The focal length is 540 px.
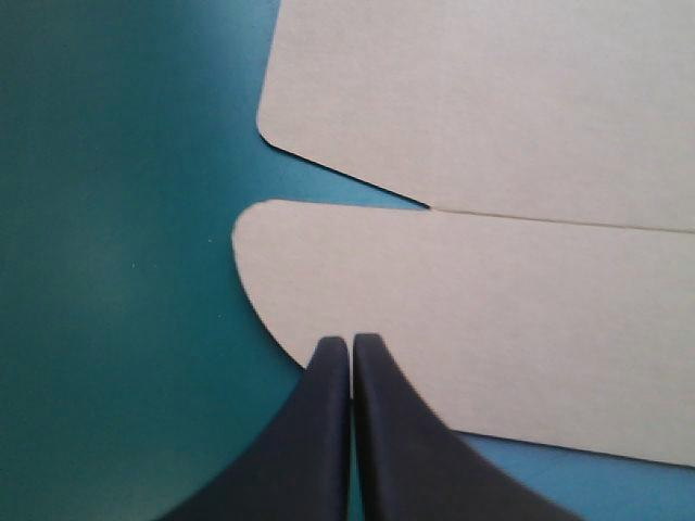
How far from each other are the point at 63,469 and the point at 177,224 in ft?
0.380

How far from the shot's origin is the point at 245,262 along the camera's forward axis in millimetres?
252

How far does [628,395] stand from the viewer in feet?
0.701

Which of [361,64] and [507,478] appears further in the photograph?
[361,64]

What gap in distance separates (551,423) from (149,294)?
18.2 cm

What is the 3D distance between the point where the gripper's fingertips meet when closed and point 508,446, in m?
0.120

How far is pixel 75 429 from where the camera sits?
0.230 metres

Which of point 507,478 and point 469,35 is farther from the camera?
point 469,35

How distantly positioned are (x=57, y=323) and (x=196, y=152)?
0.349ft

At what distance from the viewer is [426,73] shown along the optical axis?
29.0 cm

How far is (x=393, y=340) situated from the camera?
0.741ft

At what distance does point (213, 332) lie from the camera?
24.2 centimetres

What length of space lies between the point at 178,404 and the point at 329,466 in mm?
179

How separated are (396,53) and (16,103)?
21.8 centimetres

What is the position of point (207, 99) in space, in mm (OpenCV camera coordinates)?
(-75, -74, 298)

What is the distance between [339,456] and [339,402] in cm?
1.4

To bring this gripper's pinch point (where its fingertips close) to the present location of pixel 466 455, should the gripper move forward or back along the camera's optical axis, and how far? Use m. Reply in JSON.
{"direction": "back", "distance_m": 0.048}

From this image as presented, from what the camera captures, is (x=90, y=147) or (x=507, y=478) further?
(x=90, y=147)

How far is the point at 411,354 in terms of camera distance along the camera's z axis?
0.731 feet

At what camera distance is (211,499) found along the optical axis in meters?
0.062

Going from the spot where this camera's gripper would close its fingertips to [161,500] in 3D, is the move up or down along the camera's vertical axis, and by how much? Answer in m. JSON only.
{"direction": "down", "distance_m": 0.074}

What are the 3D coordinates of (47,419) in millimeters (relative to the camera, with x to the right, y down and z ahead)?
(-127, 80, 233)

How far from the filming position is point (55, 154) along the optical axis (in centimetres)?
29.3

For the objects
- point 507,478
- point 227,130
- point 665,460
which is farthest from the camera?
point 227,130

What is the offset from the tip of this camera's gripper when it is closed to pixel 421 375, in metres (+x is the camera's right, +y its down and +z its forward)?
(0.030, 0.026, 0.099)

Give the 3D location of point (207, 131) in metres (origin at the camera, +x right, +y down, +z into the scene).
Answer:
(-0.073, -0.055, 0.289)

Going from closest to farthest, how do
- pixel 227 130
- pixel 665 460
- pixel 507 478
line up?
pixel 507 478 < pixel 665 460 < pixel 227 130
